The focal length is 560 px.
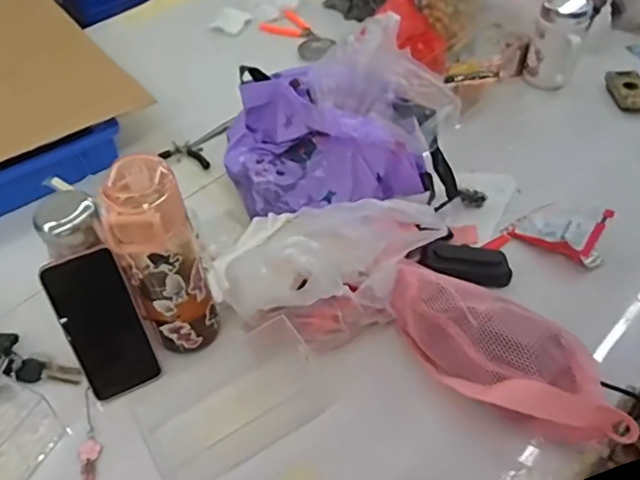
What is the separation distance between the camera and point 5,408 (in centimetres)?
58.9

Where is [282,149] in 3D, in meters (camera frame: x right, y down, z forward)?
(-0.051, -0.124, 0.773)

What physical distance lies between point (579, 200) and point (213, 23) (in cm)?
78.1

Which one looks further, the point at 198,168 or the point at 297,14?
the point at 297,14

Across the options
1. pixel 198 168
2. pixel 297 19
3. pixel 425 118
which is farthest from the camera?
pixel 297 19

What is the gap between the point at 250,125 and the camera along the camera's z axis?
2.699 feet

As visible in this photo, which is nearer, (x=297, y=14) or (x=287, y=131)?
(x=287, y=131)

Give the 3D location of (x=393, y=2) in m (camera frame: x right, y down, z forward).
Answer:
(0.124, -0.399, 0.950)

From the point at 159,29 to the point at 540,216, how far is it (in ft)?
2.63

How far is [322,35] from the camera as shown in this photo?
3.695 ft

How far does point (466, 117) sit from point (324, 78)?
0.34 metres

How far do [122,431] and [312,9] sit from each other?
0.92 metres

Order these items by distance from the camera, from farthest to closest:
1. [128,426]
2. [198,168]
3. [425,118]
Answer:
1. [198,168]
2. [425,118]
3. [128,426]

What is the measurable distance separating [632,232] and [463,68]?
359mm

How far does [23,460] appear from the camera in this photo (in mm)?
556

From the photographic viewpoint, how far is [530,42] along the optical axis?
94.6cm

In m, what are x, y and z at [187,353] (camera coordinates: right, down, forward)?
(-0.151, 0.128, 0.632)

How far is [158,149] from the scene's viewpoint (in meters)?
0.89

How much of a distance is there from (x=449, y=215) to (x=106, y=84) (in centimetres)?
87.8

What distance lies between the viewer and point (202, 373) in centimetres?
61.1

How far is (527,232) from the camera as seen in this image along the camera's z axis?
2.368 ft

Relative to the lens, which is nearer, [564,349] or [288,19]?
[564,349]

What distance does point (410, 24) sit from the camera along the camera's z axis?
0.95 metres
